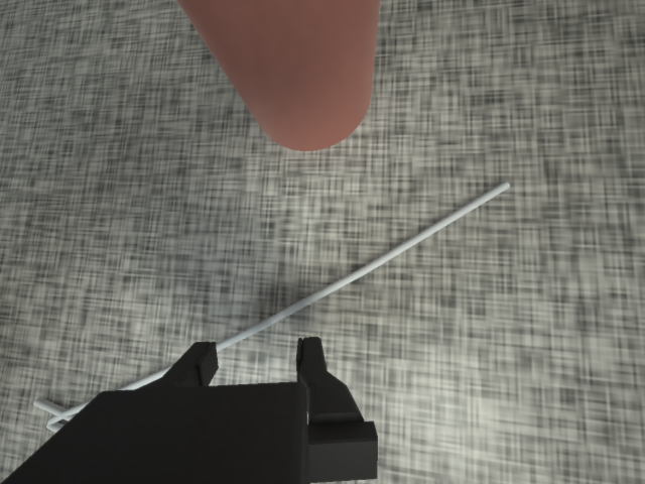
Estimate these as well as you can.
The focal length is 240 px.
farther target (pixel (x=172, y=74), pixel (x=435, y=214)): pixel (x=172, y=74)
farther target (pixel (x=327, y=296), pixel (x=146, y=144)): pixel (x=146, y=144)
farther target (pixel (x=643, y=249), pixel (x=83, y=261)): pixel (x=83, y=261)
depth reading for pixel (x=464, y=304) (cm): 12.8
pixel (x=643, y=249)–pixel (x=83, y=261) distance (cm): 32.9
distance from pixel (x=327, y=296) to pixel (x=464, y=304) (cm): 7.4
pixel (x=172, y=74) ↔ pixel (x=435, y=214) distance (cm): 20.5
